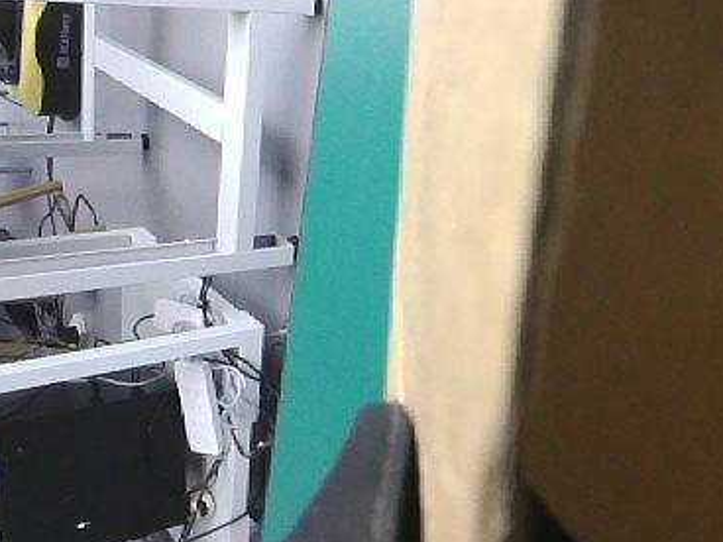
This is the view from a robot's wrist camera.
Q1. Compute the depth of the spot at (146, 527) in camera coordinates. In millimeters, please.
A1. 2458

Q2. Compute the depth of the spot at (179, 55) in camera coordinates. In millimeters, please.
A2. 2611

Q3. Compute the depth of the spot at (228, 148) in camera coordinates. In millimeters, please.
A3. 2169

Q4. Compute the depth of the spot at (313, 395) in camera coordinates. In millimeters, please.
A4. 560

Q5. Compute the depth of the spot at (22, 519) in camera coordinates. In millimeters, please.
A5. 2304

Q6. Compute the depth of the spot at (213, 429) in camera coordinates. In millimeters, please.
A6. 2272

